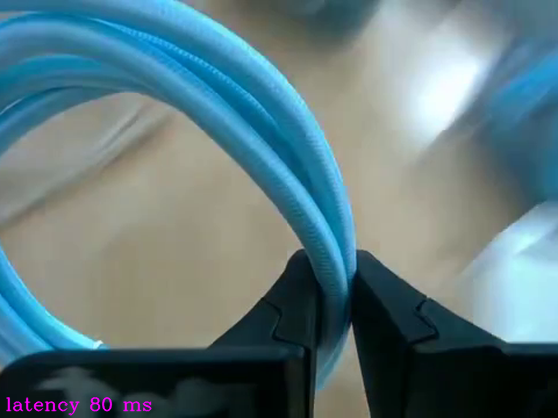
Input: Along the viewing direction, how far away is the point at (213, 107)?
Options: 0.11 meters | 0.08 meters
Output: 0.08 meters
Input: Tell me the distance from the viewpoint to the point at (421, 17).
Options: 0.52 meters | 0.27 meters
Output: 0.52 meters
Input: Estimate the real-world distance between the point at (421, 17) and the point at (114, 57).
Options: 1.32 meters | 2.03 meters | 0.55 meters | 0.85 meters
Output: 0.55 meters
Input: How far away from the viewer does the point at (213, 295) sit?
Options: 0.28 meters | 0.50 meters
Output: 0.28 meters
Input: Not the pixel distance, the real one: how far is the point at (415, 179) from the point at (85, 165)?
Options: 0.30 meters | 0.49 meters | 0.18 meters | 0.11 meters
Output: 0.30 meters
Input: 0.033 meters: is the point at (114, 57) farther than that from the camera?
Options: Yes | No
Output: Yes
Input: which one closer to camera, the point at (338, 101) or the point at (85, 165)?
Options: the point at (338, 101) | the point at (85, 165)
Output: the point at (85, 165)
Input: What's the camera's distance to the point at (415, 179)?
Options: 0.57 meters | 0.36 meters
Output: 0.36 meters
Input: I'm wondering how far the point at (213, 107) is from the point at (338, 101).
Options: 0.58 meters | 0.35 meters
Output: 0.35 meters
